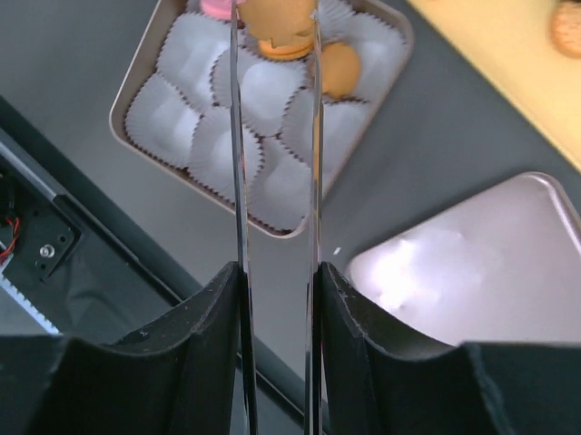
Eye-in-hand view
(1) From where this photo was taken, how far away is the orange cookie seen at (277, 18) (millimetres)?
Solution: 196
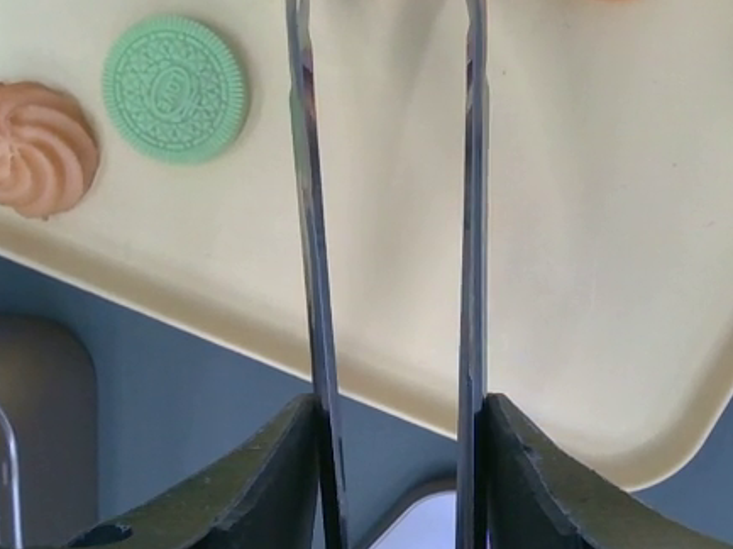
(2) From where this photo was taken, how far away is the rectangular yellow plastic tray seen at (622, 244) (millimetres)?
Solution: 222
